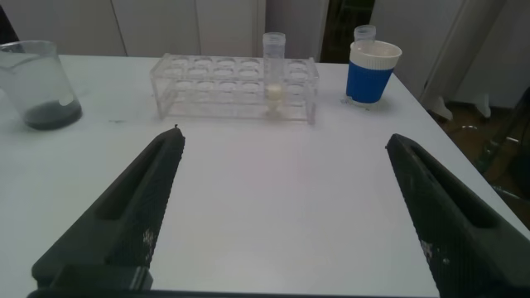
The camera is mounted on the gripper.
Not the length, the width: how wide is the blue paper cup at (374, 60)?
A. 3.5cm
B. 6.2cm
B. 6.2cm
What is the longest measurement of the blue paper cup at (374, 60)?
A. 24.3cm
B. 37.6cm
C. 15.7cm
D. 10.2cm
D. 10.2cm
